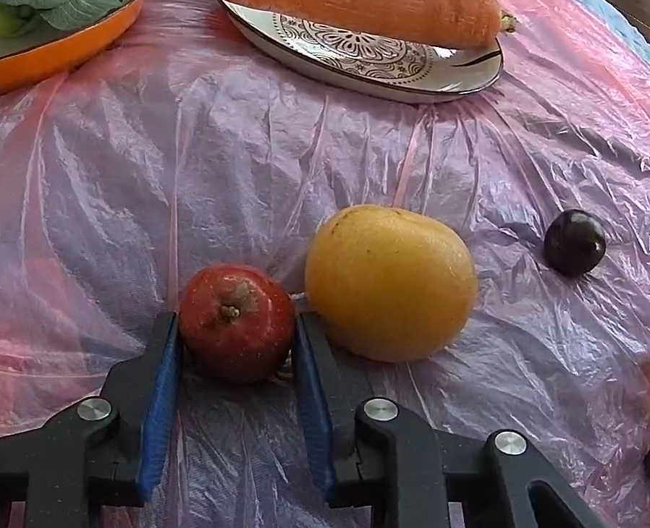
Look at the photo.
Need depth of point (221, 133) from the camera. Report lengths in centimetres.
15.5 centimetres.
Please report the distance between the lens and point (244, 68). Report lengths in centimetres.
18.5 centimetres.
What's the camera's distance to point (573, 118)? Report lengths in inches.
9.4 inches.
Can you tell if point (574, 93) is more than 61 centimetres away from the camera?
No.
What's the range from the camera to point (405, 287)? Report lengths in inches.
4.4 inches.
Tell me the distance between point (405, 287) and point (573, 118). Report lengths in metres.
0.211 metres.
